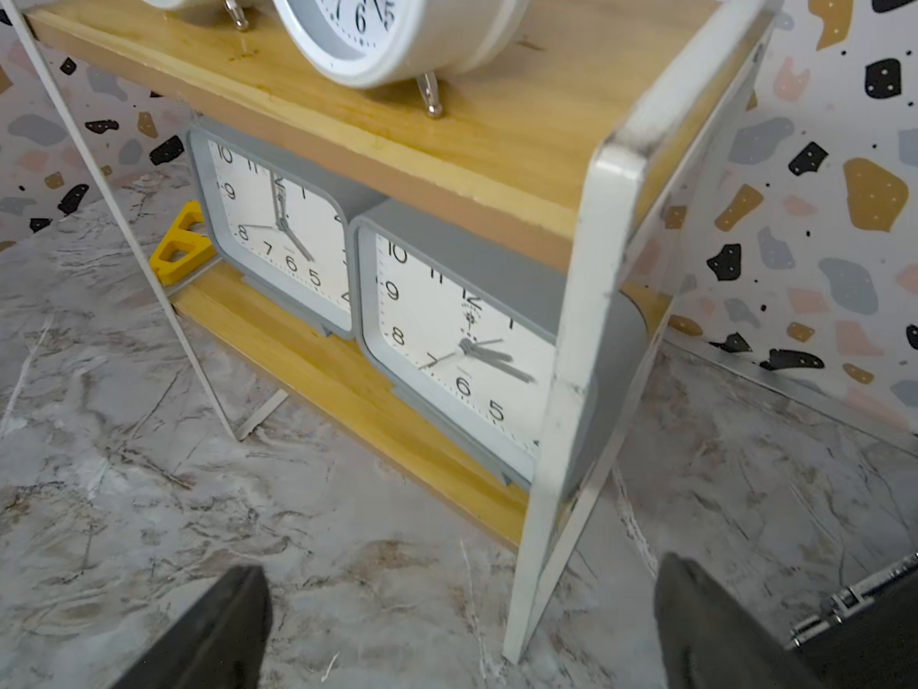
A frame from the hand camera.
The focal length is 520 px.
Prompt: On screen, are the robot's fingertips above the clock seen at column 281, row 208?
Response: no

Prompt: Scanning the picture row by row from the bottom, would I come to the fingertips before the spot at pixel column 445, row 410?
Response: yes

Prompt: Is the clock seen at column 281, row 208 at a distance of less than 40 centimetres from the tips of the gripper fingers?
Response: yes

